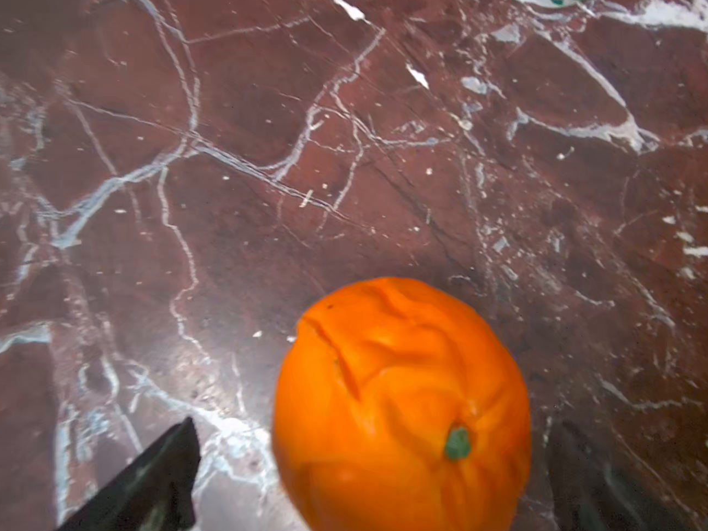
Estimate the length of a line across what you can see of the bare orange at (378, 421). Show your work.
Actual size ≈ 6.8 cm
Opposite edges: (273, 421), (530, 421)
Size in pixels = 530 − 273 = 257 px
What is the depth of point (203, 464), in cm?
15.1
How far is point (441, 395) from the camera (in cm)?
8.8
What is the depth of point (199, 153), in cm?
18.4
